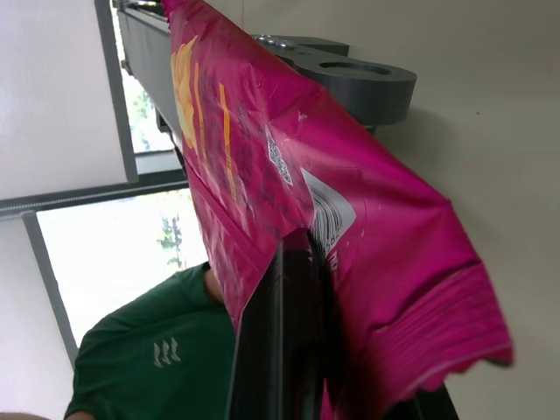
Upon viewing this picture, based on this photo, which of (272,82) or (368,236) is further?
(272,82)

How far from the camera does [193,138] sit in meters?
0.169

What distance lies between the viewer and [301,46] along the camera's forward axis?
0.450 ft

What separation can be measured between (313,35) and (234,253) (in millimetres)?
129

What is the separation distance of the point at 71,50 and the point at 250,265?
79.2cm

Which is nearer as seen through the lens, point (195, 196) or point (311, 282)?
point (311, 282)

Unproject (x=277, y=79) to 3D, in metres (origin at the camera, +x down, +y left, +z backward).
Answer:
(-0.035, 0.001, -0.090)

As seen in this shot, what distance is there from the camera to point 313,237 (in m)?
0.080

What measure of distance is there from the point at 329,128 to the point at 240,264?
85 mm

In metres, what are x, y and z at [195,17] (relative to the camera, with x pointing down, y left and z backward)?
(-0.082, 0.036, -0.144)

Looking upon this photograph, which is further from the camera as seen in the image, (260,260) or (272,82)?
(260,260)

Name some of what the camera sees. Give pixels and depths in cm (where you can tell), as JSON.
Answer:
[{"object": "green shirt", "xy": [158, 350]}, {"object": "pink foil", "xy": [375, 245], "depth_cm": 6.3}]

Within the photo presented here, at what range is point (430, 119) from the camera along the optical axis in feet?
0.445

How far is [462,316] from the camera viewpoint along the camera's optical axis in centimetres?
6.0

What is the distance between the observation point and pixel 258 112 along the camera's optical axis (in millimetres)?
98

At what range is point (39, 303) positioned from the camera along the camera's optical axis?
988 mm

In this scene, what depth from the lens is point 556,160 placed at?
101 mm
